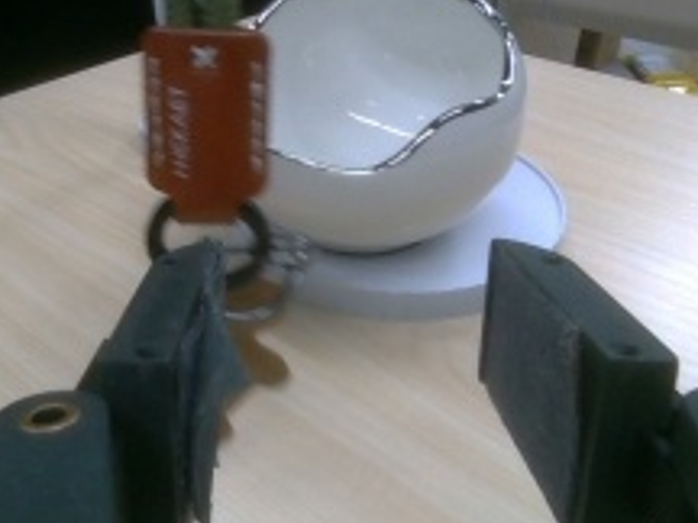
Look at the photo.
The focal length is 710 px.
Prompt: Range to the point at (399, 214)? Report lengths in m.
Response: Around 0.272 meters.

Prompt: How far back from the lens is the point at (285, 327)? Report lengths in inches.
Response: It's 11.4 inches away.

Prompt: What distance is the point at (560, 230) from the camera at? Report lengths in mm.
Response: I'd estimate 332 millimeters.

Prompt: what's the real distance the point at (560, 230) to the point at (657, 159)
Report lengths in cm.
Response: That's roughly 13.3 centimeters.

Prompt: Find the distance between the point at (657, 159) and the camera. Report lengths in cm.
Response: About 42.5 centimeters from the camera.

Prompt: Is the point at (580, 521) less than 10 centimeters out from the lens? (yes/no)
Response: yes

